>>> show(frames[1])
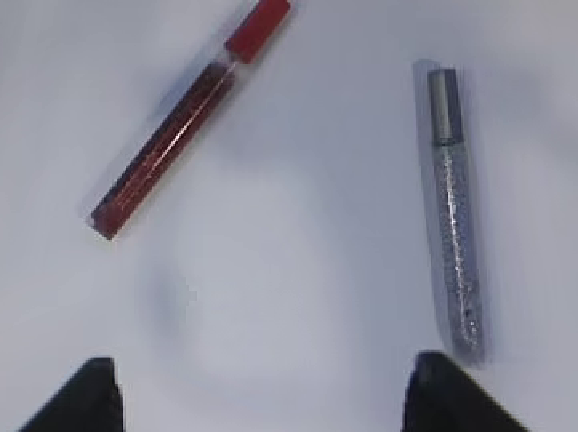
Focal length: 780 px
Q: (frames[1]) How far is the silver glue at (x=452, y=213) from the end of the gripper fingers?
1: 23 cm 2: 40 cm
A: 1
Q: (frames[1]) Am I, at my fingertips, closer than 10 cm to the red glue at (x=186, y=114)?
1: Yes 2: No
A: 2
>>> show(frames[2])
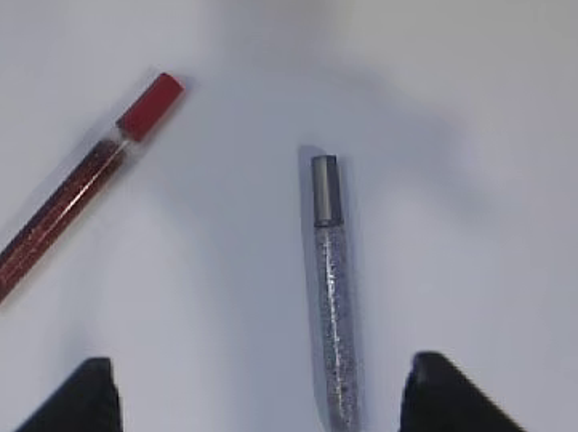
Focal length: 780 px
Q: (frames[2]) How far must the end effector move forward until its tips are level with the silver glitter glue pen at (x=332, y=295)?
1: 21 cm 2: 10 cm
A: 1
